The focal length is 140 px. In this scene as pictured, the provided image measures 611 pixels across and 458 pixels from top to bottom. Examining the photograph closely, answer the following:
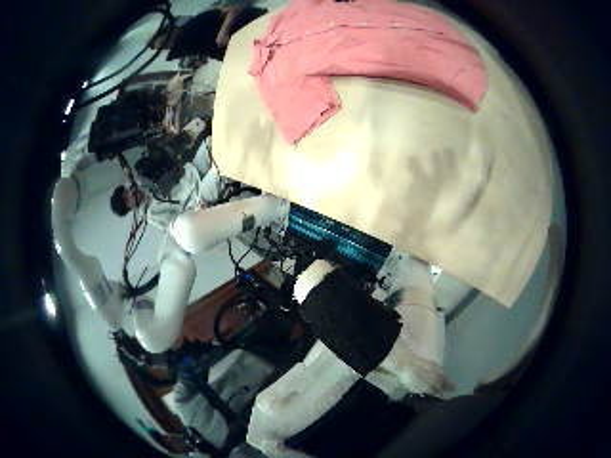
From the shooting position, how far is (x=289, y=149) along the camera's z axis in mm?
346

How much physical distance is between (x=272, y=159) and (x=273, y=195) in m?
0.116

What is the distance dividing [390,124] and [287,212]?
1.234ft

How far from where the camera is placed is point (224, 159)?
54.6cm

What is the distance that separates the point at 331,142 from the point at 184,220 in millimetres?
361

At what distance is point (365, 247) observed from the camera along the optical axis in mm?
361

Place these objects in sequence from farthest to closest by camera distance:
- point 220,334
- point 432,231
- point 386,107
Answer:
point 220,334 > point 432,231 > point 386,107

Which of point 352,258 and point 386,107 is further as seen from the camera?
point 352,258

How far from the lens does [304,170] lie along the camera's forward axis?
342mm

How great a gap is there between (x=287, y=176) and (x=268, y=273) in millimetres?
1594

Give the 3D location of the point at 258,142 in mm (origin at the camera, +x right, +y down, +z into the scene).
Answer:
(-129, -256, 397)

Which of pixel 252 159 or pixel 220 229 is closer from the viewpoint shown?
pixel 220 229

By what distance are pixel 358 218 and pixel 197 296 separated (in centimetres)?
173.7

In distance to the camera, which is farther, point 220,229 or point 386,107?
point 220,229

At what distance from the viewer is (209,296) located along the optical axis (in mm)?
1283

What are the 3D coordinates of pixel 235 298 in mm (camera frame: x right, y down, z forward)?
(-305, 347, 598)

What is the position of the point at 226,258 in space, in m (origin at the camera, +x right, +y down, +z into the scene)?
(-1.000, 0.450, 1.780)

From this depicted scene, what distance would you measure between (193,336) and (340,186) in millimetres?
1686

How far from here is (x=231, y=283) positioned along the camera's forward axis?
4.899ft

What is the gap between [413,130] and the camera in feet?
0.583

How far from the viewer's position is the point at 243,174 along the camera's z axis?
49.4cm

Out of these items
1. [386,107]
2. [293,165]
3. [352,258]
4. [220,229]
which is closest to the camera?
[386,107]

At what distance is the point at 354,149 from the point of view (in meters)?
0.256
